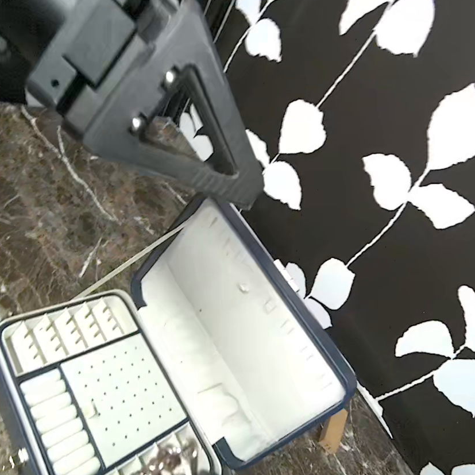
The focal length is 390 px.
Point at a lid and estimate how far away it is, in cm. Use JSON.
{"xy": [261, 374], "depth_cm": 37.6}
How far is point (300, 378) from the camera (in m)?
0.35
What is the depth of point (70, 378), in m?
0.38
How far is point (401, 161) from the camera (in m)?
0.57
